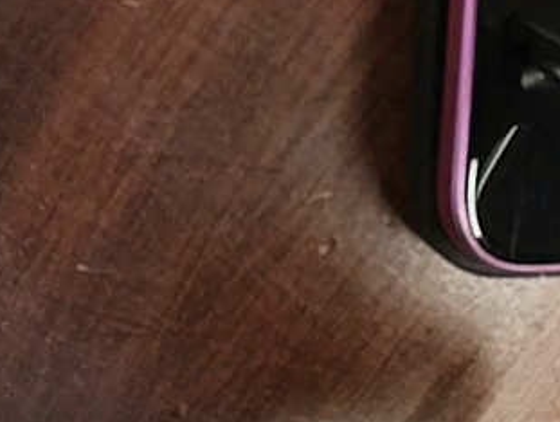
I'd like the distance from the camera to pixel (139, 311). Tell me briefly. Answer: The camera is separated from pixel (139, 311) by 108 millimetres.
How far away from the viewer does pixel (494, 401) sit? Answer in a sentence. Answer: From the viewpoint of this photo, pixel (494, 401) is 113 millimetres away.
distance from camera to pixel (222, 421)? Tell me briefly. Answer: The picture puts pixel (222, 421) at a depth of 112 millimetres.
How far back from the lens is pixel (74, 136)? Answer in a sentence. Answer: The estimated depth of pixel (74, 136) from the camera is 102 millimetres.
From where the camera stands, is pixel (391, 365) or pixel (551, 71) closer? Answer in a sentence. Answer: For pixel (391, 365) versus pixel (551, 71), closer to the camera is pixel (551, 71).
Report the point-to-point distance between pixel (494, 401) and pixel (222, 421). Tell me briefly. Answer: The estimated distance from pixel (222, 421) to pixel (494, 401) is 54 millimetres.
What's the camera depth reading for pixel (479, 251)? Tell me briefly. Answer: Pixel (479, 251) has a depth from the camera of 87 millimetres.
